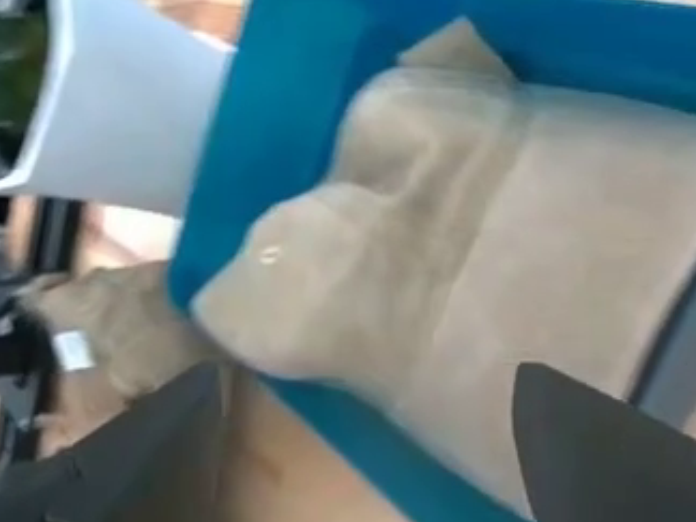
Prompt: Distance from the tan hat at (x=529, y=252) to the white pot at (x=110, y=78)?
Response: about 23.8 cm

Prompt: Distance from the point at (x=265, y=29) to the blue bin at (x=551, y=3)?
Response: about 15.9 cm

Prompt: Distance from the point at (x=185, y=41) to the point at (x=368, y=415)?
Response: about 23.7 cm

